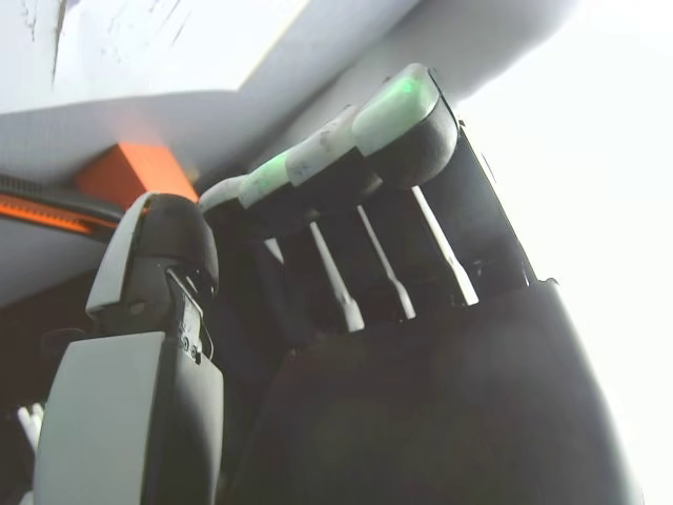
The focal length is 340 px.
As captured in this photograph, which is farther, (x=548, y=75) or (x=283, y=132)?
(x=283, y=132)

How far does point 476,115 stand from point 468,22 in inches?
3.22

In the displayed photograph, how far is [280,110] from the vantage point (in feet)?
1.295

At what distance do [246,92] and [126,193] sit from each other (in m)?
0.134

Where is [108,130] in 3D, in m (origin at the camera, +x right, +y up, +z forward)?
(-0.184, 0.101, 0.251)

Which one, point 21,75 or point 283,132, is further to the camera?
point 283,132

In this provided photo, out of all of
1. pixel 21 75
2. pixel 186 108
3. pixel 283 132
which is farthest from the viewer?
pixel 283 132

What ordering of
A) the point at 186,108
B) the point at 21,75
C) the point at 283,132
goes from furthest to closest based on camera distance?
the point at 283,132, the point at 186,108, the point at 21,75

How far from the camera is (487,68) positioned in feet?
1.075

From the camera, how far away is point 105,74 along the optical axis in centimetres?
19.0

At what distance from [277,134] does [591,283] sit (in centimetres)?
42.5

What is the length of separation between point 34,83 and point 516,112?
360 millimetres

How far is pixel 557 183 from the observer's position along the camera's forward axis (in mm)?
346

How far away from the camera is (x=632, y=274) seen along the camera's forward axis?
345 millimetres

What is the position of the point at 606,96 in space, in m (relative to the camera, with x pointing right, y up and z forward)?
(0.209, 0.146, 0.290)

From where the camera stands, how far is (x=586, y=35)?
0.274 meters

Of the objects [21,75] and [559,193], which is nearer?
[21,75]

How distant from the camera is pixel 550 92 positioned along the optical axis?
1.014 ft

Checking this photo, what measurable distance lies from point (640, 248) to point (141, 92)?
1.439 ft

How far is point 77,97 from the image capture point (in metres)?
0.196

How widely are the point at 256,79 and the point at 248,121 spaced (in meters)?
0.087

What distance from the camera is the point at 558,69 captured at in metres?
0.297

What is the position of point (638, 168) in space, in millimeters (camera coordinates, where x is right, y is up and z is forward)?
(247, 89, 303)
